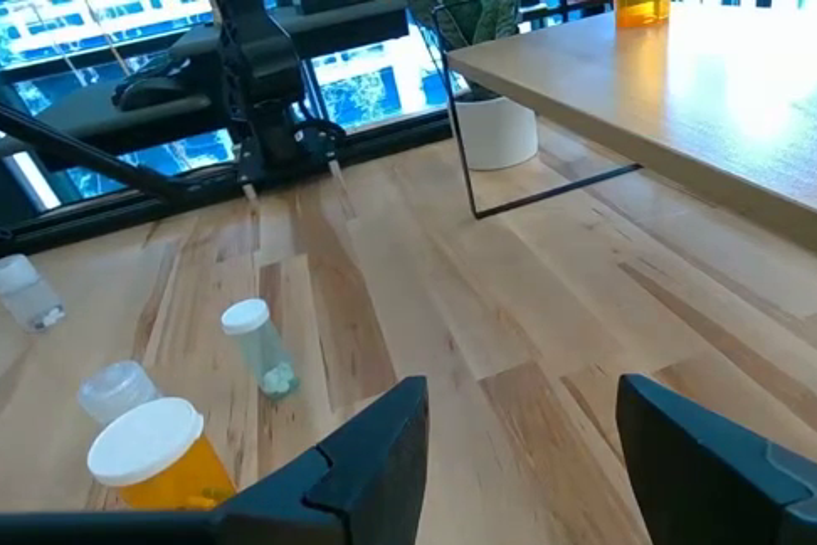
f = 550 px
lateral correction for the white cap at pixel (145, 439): Left.
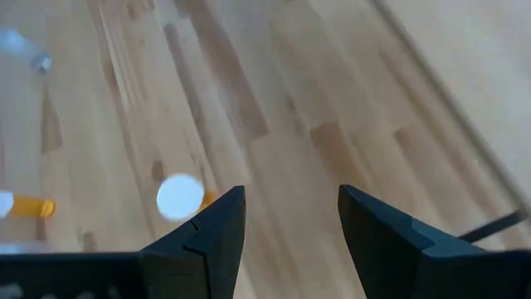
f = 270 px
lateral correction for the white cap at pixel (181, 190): Left.
